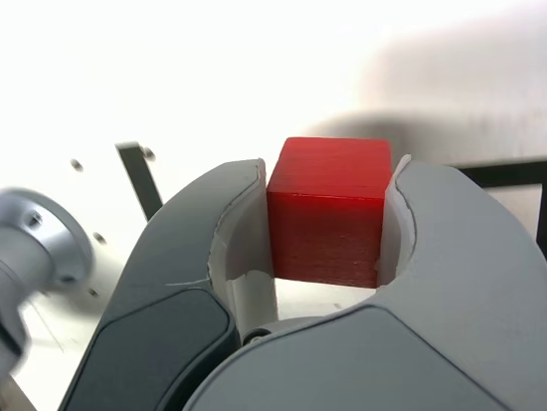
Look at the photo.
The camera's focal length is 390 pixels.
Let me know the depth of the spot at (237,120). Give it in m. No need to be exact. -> ~0.25 m
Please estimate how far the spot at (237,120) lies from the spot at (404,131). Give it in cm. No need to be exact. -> ~10 cm
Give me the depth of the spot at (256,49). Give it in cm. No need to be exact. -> ~22 cm
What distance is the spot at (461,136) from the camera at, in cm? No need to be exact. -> ~22 cm
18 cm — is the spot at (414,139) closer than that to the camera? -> No
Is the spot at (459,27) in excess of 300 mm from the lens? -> No
